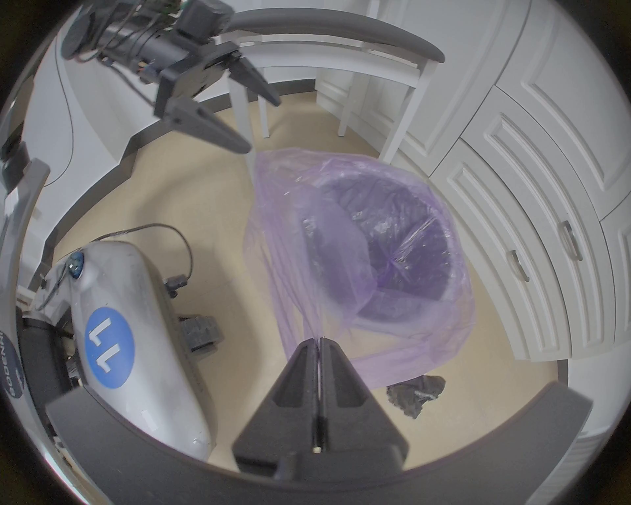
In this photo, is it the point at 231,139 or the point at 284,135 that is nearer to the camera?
the point at 231,139

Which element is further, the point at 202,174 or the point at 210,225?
the point at 202,174

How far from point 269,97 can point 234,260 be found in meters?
0.364

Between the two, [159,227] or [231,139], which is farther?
[159,227]

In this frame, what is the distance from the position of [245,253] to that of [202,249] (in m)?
0.128

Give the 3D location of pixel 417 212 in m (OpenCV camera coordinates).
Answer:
(0.146, -0.057, 0.217)

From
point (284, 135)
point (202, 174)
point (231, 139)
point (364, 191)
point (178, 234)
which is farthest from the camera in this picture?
point (284, 135)

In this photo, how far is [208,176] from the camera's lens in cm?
52.1

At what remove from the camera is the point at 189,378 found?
5.60 inches

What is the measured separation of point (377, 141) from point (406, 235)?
0.590 metres

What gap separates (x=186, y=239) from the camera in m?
0.421

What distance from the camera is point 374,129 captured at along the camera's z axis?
583mm

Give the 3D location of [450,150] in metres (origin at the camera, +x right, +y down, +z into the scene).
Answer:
(0.402, -0.303, 0.375)

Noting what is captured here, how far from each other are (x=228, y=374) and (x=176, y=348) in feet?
0.717

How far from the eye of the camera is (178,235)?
0.424 meters

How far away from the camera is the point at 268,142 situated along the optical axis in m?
0.616

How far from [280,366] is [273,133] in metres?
0.842

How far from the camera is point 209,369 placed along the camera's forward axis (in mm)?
304

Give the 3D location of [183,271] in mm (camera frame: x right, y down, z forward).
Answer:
(-356, 49, 386)

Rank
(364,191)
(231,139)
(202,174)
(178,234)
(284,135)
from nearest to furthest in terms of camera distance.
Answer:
(231,139)
(364,191)
(178,234)
(202,174)
(284,135)

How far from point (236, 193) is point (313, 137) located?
418mm

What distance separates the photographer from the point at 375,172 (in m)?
0.206

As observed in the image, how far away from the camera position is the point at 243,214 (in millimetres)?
469
